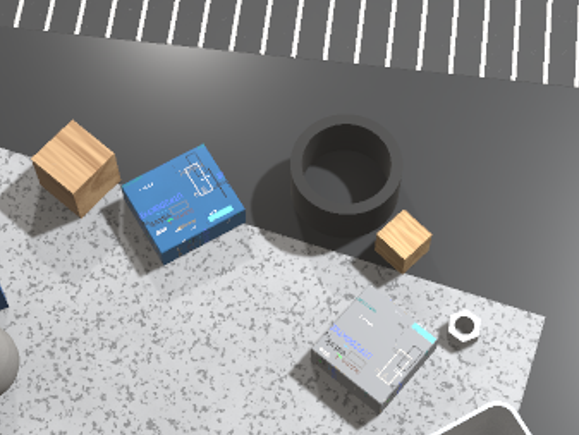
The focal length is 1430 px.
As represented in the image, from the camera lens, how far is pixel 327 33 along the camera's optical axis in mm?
2362

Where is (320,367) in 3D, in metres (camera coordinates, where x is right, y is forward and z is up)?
(0.026, 1.176, -0.123)

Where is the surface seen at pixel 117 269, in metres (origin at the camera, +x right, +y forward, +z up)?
(-0.146, 1.217, -0.044)

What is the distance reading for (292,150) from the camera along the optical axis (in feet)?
3.976

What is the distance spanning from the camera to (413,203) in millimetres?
1244

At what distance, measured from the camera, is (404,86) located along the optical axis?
4.243 feet

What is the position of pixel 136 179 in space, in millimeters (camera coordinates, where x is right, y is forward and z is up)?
(-131, 1222, 32)

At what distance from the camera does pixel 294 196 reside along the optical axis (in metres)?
1.222

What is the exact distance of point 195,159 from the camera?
4.037 ft

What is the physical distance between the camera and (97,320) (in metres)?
1.197

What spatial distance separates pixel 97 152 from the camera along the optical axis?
1208 millimetres

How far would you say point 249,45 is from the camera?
2353 mm
